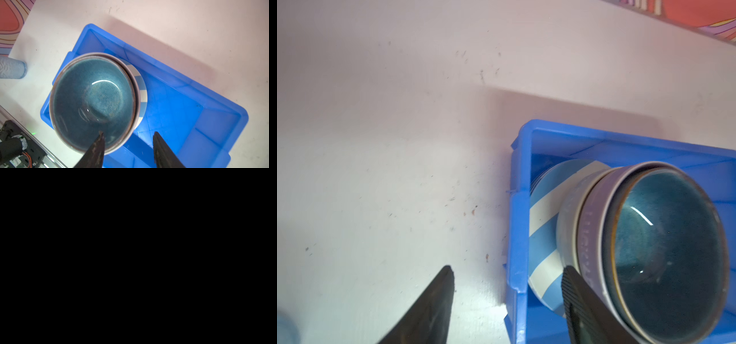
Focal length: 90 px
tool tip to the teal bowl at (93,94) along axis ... 11.2 centimeters
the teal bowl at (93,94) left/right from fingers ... left by 7.6 centimeters
